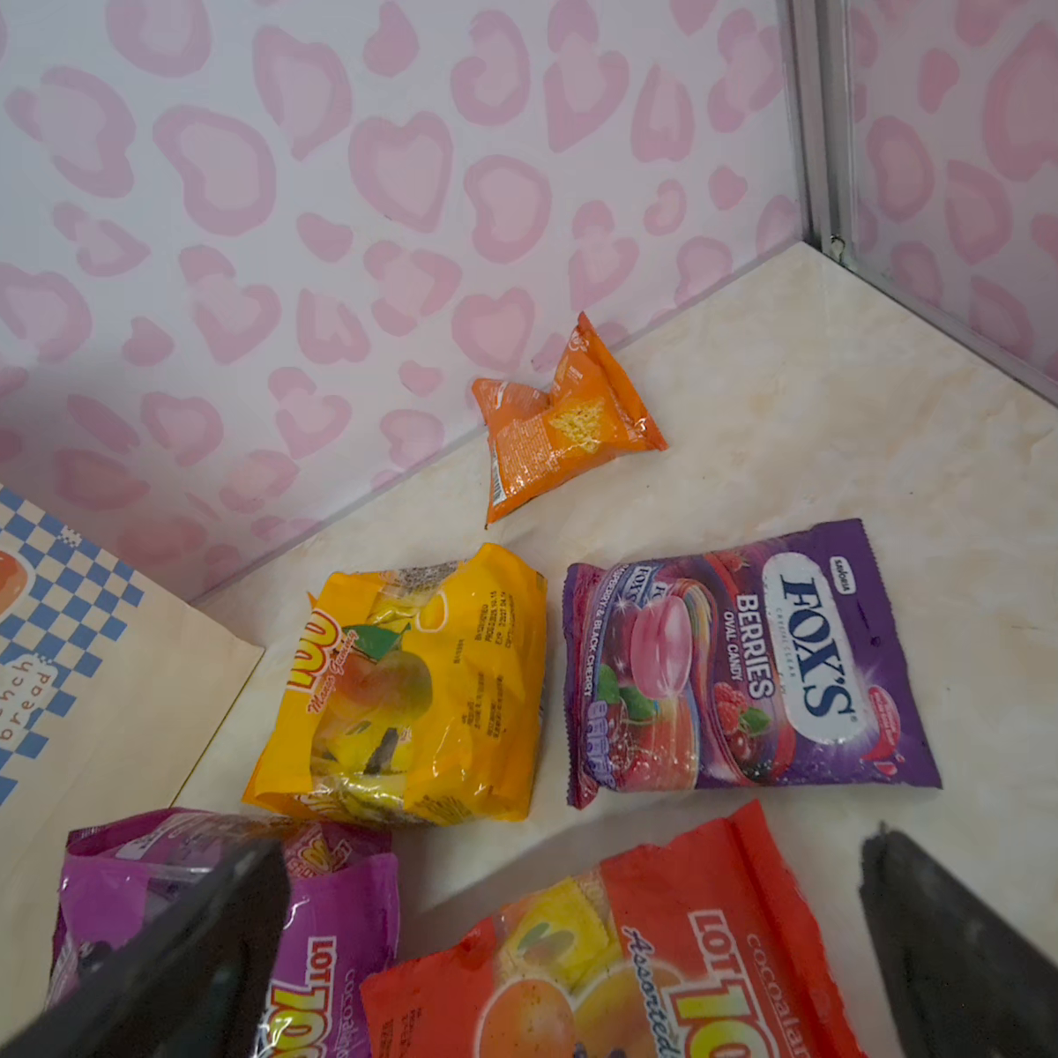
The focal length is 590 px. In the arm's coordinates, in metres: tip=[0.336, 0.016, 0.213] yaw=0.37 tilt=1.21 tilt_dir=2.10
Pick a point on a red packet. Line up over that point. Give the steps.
Red packet: at (644, 962)
Going straight down, the gripper lands at: (754, 980)
Offset right in the image ≈ -0.036 m
Offset up in the image ≈ 0.006 m
Image right, in the arm's axes = (cos(yaw), sin(yaw)) = (cos(0.37), sin(0.37)) = (0.932, 0.362)
Image up, in the arm's axes = (-sin(yaw), cos(yaw)) = (-0.362, 0.932)
Move = offset right * image right + offset up * image up = -0.036 * (0.932, 0.362) + 0.006 * (-0.362, 0.932) = (-0.036, -0.007) m
Target = tip + move = (0.336, 0.016) + (-0.036, -0.007) = (0.300, 0.009) m
Distance to move = sqrt((-0.036)^2 + (-0.007)^2) = 0.037 m
Already lined up (within 0.02 m)? 0.037 >= 0.02, so no
